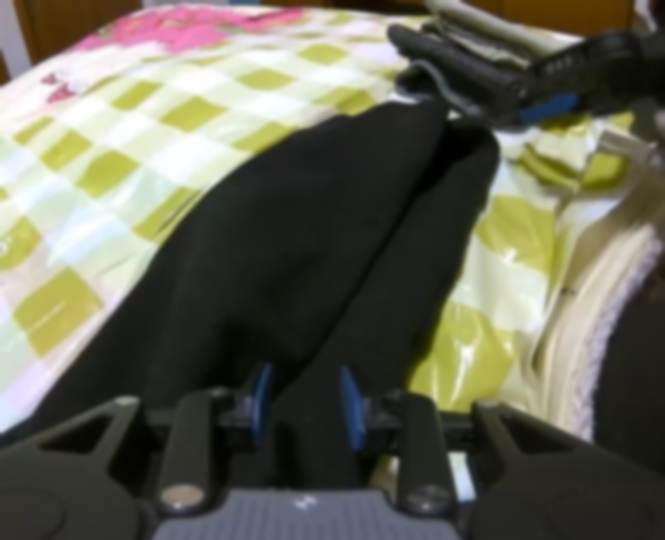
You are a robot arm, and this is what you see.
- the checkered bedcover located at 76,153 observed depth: 37 cm
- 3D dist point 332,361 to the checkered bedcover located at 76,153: 37 cm
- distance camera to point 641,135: 22 cm
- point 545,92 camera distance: 24 cm
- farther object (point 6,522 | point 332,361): point 332,361
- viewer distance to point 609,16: 73 cm
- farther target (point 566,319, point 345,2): point 345,2
